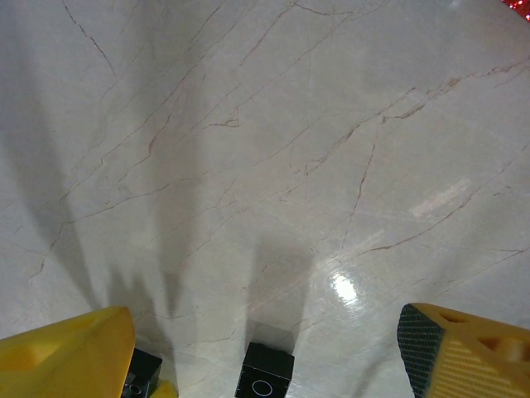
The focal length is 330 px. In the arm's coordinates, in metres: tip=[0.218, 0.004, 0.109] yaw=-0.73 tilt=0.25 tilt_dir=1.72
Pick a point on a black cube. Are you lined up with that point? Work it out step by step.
Black cube: at (266, 376)
Spot straight below the gripper: (299, 209)
Error right in the picture ≈ -0.017 m
Error up in the picture ≈ -0.106 m
Picture right, in the arm's axes = (cos(yaw), sin(yaw)) = (cos(-0.73), sin(-0.73)) = (0.745, -0.667)
Picture up, in the arm's axes = (-sin(yaw), cos(yaw)) = (0.667, 0.745)
Move = error right · picture right + error up · picture up = -0.017 · (0.745, -0.667) + (-0.106) · (0.667, 0.745) = (-0.083, -0.068) m
Goal = tip + move = (0.218, 0.004) + (-0.083, -0.068) = (0.135, -0.064) m
Distance to move = √((-0.083)² + (-0.068)²) = 0.107 m
Lined up (within 0.02 m)? 0.107 ≥ 0.02, so no
